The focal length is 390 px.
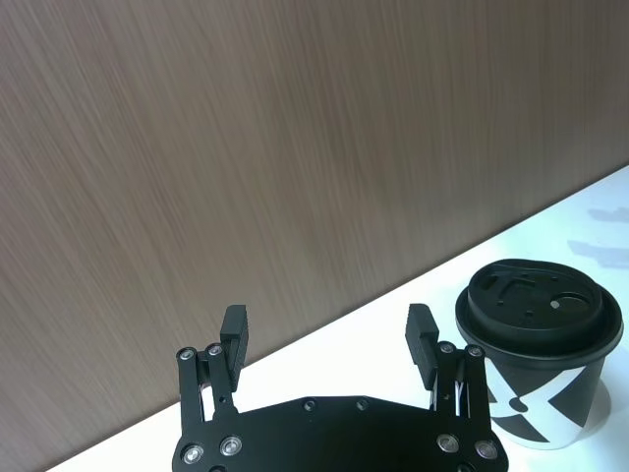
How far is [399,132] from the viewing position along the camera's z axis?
1.335 ft

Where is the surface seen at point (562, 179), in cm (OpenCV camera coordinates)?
(35.3, -8.3, 54.3)

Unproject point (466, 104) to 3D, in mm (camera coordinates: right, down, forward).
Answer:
(172, -150, 433)

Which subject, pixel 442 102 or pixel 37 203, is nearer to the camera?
pixel 37 203

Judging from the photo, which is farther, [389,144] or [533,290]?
[389,144]

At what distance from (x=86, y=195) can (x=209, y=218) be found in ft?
0.323

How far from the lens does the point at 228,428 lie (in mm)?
117

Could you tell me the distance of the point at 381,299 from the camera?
0.458 m

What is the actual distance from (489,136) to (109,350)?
0.469 metres

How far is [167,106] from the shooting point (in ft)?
1.011

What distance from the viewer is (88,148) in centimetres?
29.4

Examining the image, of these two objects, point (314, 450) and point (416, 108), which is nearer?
point (314, 450)

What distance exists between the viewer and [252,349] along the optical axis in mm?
409

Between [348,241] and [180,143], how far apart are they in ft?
0.647

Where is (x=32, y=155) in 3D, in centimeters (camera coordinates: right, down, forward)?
(-20.6, -6.0, 28.1)

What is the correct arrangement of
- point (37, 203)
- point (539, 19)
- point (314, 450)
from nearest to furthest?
1. point (314, 450)
2. point (37, 203)
3. point (539, 19)

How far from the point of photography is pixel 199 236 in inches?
13.80

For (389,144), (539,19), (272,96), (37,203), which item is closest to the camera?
(37,203)

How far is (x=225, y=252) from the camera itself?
0.365 meters

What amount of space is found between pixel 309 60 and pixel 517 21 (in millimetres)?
259

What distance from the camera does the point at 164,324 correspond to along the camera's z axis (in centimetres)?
36.1

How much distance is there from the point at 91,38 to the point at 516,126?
0.456m

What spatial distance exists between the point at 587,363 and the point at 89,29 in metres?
0.382
